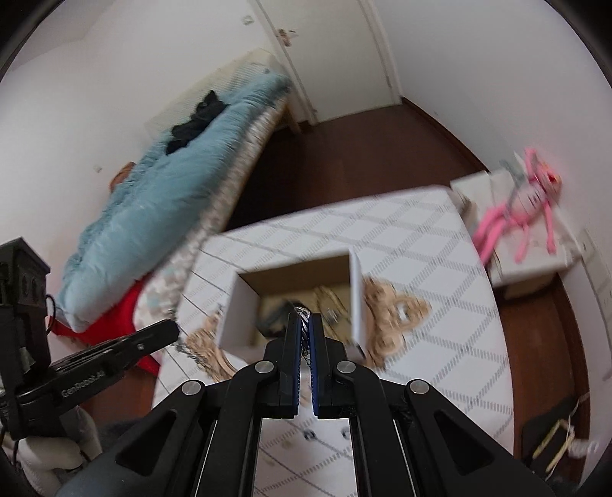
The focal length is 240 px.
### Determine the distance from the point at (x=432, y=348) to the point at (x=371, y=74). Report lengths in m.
2.257 m.

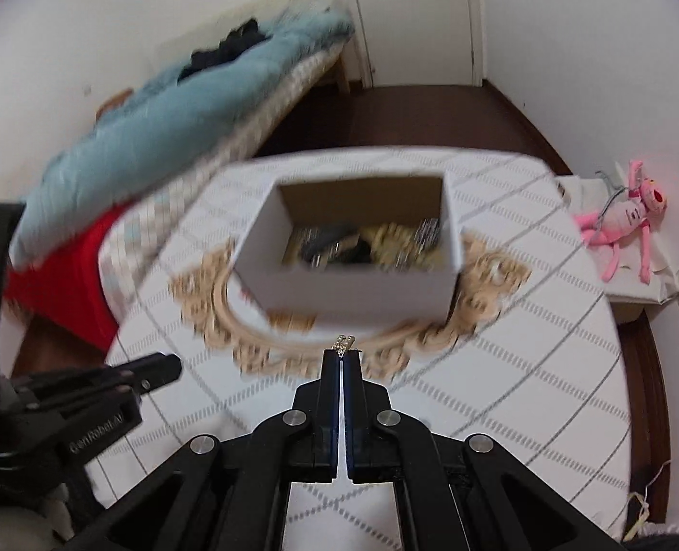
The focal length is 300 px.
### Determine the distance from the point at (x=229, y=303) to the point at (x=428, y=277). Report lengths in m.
0.206 m.

